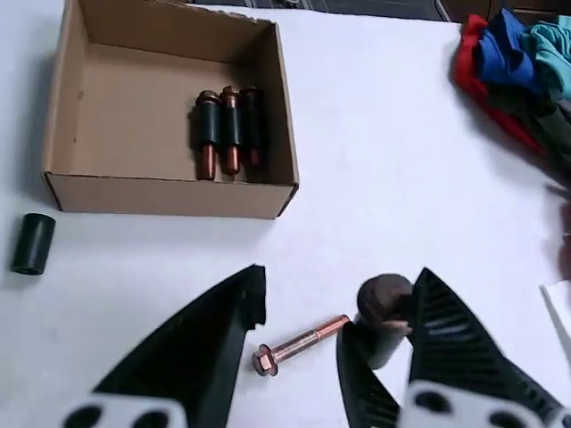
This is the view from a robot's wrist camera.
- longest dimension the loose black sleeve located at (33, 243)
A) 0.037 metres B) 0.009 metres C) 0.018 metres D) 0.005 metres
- A) 0.037 metres
